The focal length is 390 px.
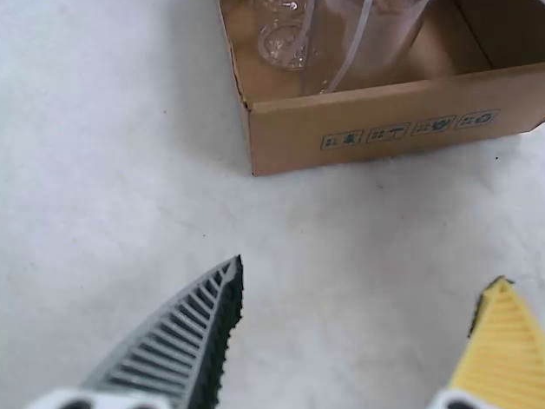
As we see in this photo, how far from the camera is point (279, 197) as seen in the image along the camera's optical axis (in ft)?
0.628

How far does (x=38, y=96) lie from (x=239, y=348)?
0.163m

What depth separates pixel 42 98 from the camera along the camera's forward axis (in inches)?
8.00

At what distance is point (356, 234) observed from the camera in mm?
186

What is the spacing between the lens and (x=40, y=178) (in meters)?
0.189

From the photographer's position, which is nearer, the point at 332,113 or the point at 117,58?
the point at 332,113

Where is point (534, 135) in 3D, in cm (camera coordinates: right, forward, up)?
(13.7, 21.0, 3.6)

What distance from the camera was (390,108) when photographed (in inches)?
6.22

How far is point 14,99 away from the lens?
202mm

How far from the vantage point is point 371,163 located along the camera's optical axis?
199 millimetres

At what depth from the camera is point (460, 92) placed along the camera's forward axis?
0.519 feet

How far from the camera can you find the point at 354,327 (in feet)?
0.559

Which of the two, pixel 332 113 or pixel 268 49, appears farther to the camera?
pixel 268 49

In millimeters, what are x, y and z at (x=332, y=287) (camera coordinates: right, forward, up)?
(27, 176, -37)

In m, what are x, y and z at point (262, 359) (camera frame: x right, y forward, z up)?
(-0.004, 0.164, -0.064)

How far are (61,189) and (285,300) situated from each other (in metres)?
0.118

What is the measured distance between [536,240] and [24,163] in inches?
9.75

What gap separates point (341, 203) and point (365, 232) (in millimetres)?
18

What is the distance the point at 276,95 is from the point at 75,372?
15.8cm

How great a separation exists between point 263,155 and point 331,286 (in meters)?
0.065
